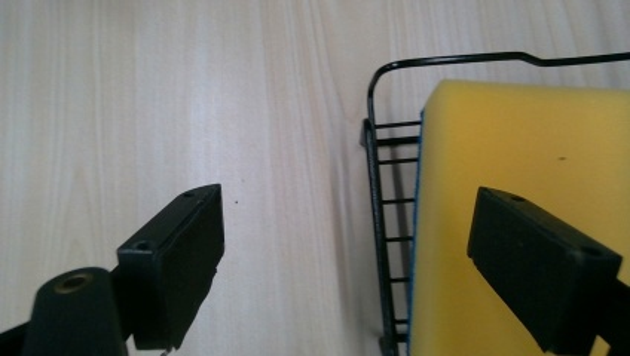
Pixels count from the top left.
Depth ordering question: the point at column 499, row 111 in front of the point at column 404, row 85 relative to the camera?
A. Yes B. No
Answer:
A
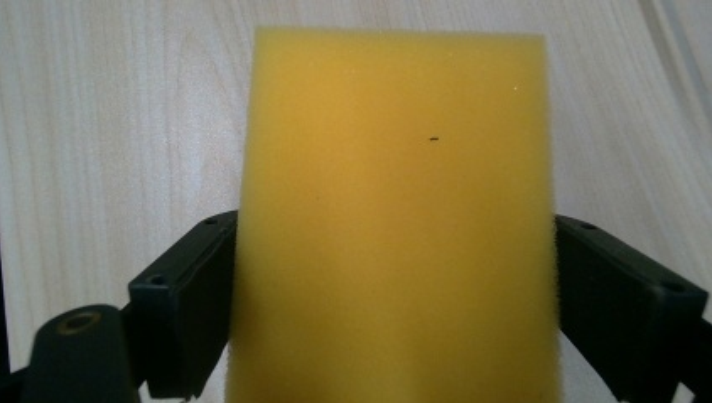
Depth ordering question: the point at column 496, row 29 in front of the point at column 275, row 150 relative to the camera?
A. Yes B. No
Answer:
B
